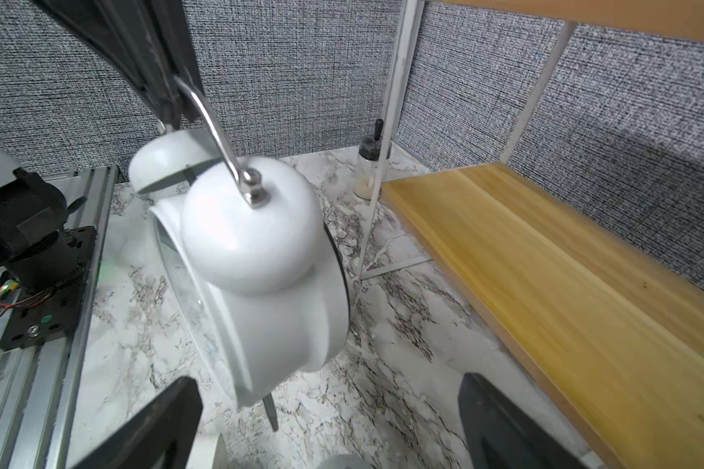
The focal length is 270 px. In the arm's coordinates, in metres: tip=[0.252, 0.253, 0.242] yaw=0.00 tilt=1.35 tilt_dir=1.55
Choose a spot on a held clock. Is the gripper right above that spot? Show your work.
Held clock: at (266, 275)
Where the gripper would land: below the image
Gap right in the image ≈ -0.023 m
Gap up in the image ≈ 0.018 m
Image right, in the arm's axes = (cos(yaw), sin(yaw)) = (cos(0.00), sin(0.00)) = (1.000, 0.000)
Image up, in the arm's axes = (-sin(yaw), cos(yaw)) = (0.000, 1.000)
Move = gap right × image right + gap up × image up = -0.023 × (1.000, 0.000) + 0.018 × (0.000, 1.000) = (-0.023, 0.018) m
Goal = tip + move = (0.252, 0.253) + (-0.023, 0.018) = (0.229, 0.271) m
Length of the move = √((-0.023)² + 0.018²) = 0.029 m
Lined up (within 0.02 m)? 0.029 ≥ 0.02, so no
